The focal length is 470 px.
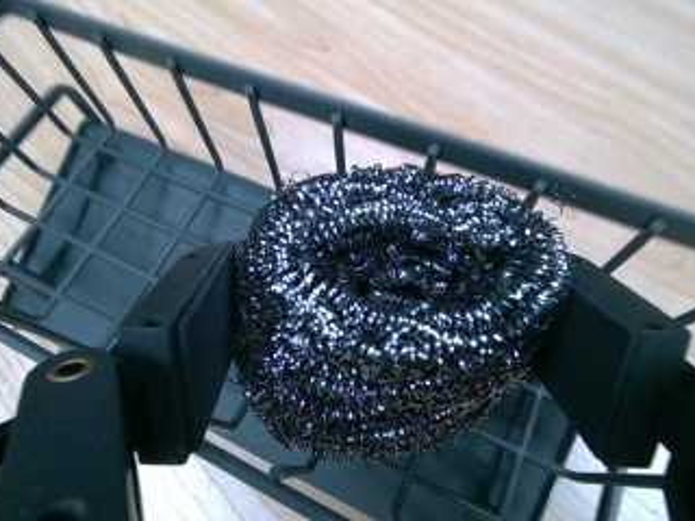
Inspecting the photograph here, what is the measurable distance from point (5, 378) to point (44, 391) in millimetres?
183

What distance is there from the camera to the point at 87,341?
0.188 m

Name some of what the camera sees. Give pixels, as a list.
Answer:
- round steel wool scourer [402, 302]
- dark wire basket [487, 163]

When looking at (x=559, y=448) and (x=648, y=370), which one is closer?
(x=648, y=370)

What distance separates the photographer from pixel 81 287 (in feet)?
0.628

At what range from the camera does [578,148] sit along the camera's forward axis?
9.31 inches

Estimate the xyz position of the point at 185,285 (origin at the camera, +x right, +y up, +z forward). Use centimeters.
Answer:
(-2.7, -0.4, 7.8)

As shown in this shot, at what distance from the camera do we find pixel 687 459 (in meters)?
0.064

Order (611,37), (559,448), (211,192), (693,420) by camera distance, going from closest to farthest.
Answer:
(693,420)
(559,448)
(211,192)
(611,37)

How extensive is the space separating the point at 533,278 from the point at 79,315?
179 millimetres

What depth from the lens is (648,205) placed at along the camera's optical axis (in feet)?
0.350

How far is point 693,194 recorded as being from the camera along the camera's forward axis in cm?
22.3

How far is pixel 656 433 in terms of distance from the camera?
0.070 m

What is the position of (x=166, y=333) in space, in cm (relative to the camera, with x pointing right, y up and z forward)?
(-2.5, -1.0, 6.5)

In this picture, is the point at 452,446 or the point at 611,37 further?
the point at 611,37

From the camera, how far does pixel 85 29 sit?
0.468ft

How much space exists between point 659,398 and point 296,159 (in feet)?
0.653

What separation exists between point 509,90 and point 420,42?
0.059 m
